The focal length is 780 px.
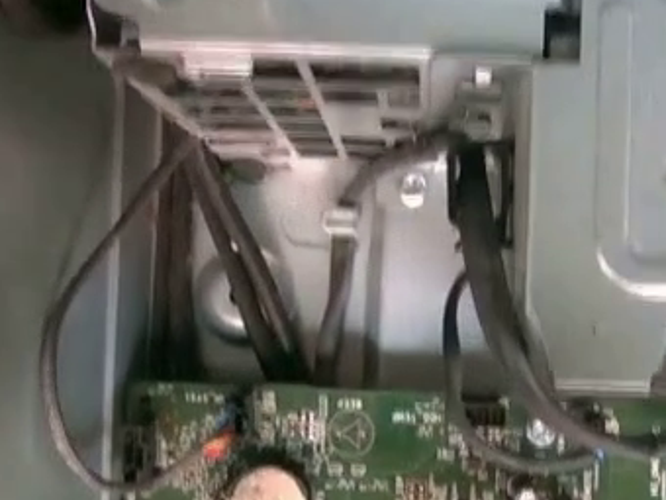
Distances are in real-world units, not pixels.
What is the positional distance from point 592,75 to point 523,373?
52 millimetres

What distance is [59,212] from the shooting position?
180mm

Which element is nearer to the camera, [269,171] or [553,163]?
[553,163]

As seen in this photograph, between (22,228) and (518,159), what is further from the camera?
(22,228)

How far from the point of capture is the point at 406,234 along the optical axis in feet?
0.728

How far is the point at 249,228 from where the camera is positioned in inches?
9.03

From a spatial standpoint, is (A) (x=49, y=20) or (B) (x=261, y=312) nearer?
(A) (x=49, y=20)

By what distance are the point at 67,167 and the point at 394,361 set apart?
0.321 ft

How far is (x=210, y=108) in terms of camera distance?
17.2cm

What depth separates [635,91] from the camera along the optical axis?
123mm

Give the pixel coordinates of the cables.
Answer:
[478,250]

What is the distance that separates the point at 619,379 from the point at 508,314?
2.3 centimetres

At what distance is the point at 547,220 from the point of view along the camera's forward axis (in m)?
0.123

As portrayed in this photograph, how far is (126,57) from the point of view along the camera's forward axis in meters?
0.140

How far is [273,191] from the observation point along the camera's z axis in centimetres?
23.0

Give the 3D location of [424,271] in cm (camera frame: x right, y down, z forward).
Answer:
(2.6, 0.6, 22.0)

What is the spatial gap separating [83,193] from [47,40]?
3.7 cm

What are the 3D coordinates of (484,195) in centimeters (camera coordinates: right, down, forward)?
(2.8, -1.0, 14.2)
